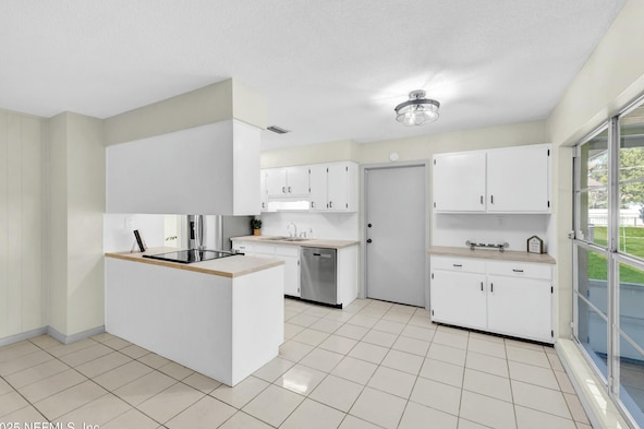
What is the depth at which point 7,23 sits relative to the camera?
1.70 m

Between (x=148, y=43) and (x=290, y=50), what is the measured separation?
0.90 meters

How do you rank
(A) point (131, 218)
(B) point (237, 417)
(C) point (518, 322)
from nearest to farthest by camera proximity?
(B) point (237, 417) < (C) point (518, 322) < (A) point (131, 218)

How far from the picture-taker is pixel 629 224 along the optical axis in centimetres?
181

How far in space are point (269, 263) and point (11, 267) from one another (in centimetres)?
285

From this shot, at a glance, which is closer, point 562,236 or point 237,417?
point 237,417

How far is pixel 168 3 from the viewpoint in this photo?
155cm

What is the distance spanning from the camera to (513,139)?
3.55m

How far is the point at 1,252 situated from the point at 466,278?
4.98 meters

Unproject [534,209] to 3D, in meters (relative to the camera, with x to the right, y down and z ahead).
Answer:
(2.31, -0.06, 3.13)

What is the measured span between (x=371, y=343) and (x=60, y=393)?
262cm

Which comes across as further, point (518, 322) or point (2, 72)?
point (518, 322)

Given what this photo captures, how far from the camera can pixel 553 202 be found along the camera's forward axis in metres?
3.03

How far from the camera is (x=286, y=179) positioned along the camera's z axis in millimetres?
4883

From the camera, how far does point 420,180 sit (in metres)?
4.23

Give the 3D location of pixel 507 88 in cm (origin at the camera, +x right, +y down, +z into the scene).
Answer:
(163, -110, 254)

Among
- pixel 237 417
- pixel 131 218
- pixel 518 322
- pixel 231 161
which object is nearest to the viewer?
pixel 237 417

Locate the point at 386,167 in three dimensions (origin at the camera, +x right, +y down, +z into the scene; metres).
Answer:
(0.99, -0.72, 4.47)

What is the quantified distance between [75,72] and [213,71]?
41.7 inches

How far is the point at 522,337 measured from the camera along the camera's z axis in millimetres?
3025

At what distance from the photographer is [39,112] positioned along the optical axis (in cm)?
323

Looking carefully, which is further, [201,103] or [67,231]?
[67,231]

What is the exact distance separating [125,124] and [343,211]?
2.85 m
